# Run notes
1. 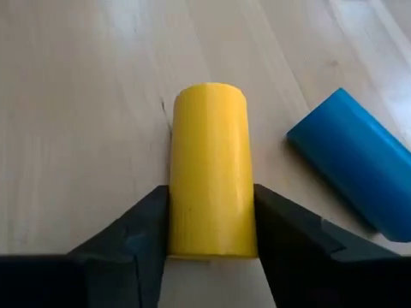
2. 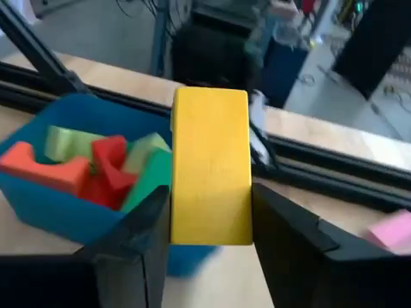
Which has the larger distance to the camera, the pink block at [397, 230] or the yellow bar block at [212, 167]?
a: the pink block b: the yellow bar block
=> a
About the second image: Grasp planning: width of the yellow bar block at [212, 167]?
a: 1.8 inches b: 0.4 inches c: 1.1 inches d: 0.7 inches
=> c
